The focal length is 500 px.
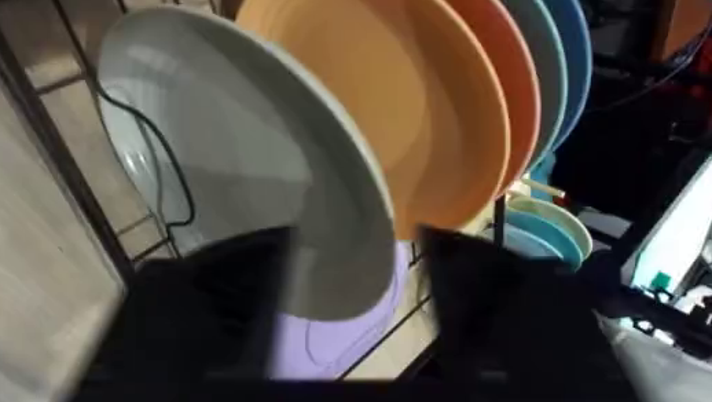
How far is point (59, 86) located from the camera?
0.831ft

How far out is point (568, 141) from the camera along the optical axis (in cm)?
241.9

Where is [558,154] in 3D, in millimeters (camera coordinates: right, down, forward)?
(1006, -230, 2507)

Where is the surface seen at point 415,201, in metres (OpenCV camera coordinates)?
(0.038, 0.000, 0.320)

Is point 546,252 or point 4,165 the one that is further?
point 546,252

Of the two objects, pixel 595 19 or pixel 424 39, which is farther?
pixel 595 19

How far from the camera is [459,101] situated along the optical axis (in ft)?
0.87

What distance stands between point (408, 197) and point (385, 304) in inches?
7.32

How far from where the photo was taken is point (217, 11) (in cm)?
29.8

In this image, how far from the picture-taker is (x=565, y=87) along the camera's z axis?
0.26m

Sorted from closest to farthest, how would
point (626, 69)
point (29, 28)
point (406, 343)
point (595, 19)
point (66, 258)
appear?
1. point (29, 28)
2. point (66, 258)
3. point (406, 343)
4. point (595, 19)
5. point (626, 69)

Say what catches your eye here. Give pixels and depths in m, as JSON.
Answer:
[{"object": "orange plate", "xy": [384, 84], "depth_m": 0.282}]

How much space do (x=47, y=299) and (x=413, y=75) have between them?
0.806ft

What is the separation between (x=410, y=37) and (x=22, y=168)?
0.692 ft

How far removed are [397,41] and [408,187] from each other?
9.5cm

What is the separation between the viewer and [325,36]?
0.28 meters

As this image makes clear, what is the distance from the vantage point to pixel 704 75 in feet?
7.38

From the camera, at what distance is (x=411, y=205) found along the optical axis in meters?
0.32
